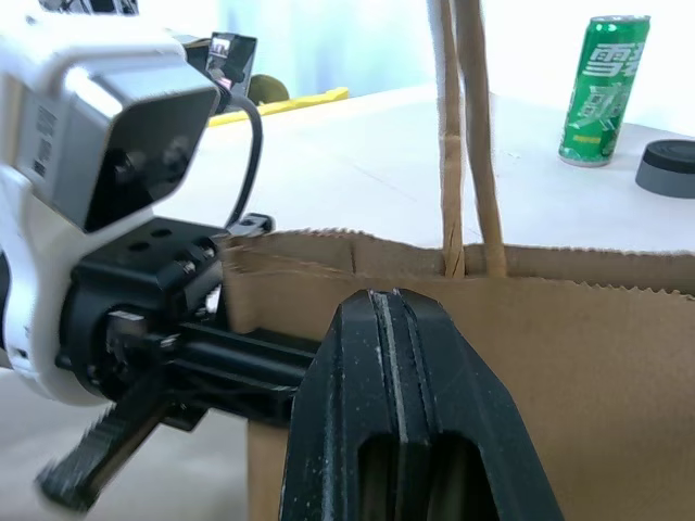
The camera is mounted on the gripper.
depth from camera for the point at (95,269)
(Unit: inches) 4.9
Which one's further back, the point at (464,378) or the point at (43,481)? point at (43,481)
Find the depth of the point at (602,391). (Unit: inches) 3.9
